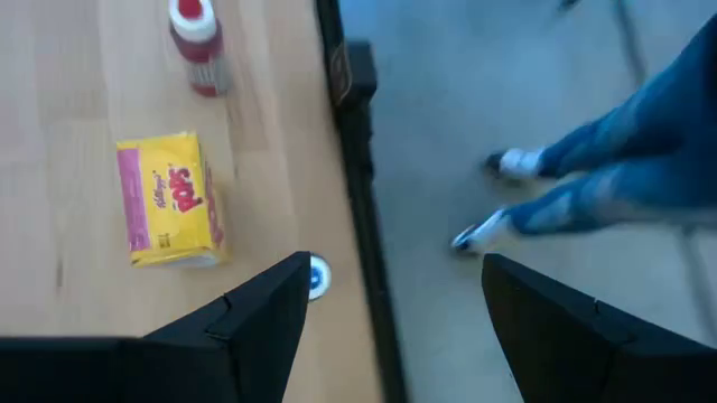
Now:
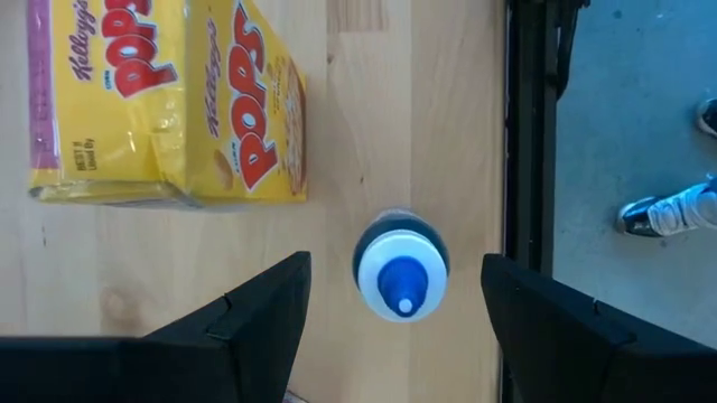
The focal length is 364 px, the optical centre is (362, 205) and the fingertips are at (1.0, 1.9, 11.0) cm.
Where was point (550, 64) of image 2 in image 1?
[364, 158]
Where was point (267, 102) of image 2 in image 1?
[215, 203]
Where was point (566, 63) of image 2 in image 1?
[371, 158]
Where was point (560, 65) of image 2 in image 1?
[369, 160]
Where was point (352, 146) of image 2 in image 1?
[256, 221]
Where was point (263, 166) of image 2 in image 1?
[220, 238]
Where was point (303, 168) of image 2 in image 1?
[227, 238]
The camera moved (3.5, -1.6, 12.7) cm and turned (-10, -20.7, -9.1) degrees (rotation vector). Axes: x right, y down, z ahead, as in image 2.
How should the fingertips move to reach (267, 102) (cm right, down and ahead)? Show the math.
In image 1: (215, 203)
Lens distortion: small
With the camera's turn undone = (215, 203) rotated by (10, 20.7, 9.1) degrees = (359, 129)
Parallax in x = 359 - 267 = 92 px
Pixels from centre = 359 - 362 = -3 px
Depth = (focal length * move right - pixels from centre * move ahead) / parallax = (364 * 3.5 - (-3) * 12.7) / 92 = (1274 - (-38.1)) / 92 = 1312.1 / 92 = 14.3 cm
Right of the camera = (x - centre x) * depth / focal length = (267 - 362) * 14.3 / 364 = -3.7 cm
Down from the camera = (y - centre y) * depth / focal length = (102 - 205) * 14.3 / 364 = -4.0 cm
Offset = (right, down, depth) - fingertips = (-3.7, -4.0, 14.3) - (1.0, 1.9, 11.0) = (-4.7, -5.9, 3.3) cm
Between the fingers? no
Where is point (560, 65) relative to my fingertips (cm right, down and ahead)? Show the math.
In image 1: (369, 160)
Lens distortion: small, but the point shifts too little to triangulate reliably
Depth ~ 18.7 cm
Right of the camera ~ 10.3 cm
Down from the camera ~ -7.3 cm
Offset = (right, down, depth) - fingertips = (10.3, -7.3, 18.7) - (1.0, 1.9, 11.0) = (9.3, -9.2, 7.7) cm
Between the fingers? no
